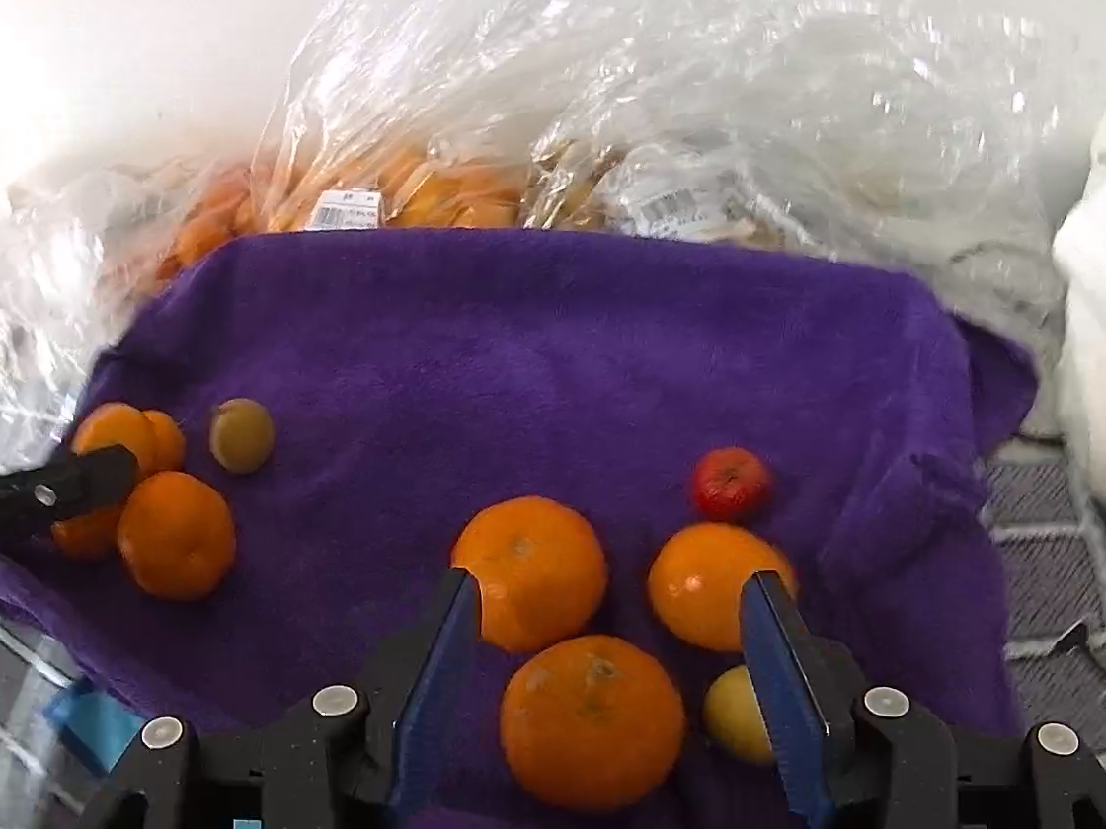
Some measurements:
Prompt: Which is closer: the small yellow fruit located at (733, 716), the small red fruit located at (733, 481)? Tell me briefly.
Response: Closer: the small yellow fruit

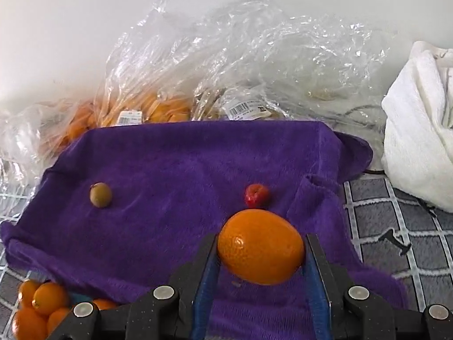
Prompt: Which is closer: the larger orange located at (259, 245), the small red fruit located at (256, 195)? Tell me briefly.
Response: Closer: the larger orange

